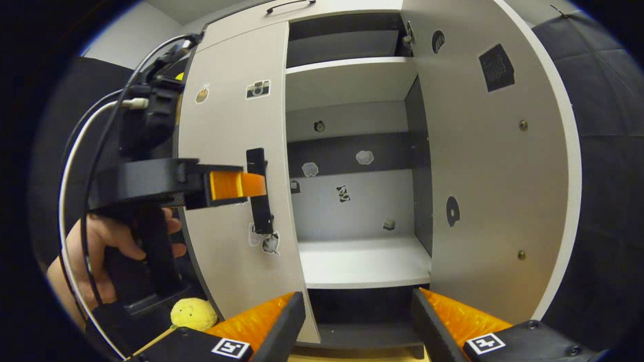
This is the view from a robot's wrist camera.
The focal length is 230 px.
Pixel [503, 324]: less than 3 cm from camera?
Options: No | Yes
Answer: No
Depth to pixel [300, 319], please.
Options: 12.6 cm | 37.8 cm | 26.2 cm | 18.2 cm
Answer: 12.6 cm
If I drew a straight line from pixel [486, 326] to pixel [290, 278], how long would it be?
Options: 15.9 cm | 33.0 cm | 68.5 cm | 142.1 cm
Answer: 33.0 cm
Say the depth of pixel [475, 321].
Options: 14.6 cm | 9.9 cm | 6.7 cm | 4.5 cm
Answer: 6.7 cm
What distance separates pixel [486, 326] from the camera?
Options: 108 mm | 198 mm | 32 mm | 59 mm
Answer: 59 mm
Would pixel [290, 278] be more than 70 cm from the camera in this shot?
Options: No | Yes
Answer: No
